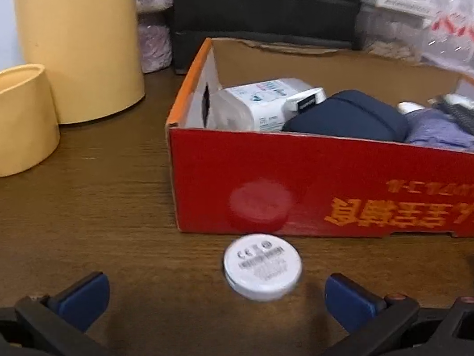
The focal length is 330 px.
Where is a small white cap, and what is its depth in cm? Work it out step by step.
Position in the image: (263, 266)
Endpoints: (224, 267), (301, 267)
Size in pixels = 301 - 224 = 77 px
True size ≈ 4.0 cm
Depth = focal length × true size / size in pixels = 330 × 4.0 / 77 = 17.1 cm
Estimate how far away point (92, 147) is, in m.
0.28
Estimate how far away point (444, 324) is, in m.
0.07
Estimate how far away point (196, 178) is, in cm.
16.9
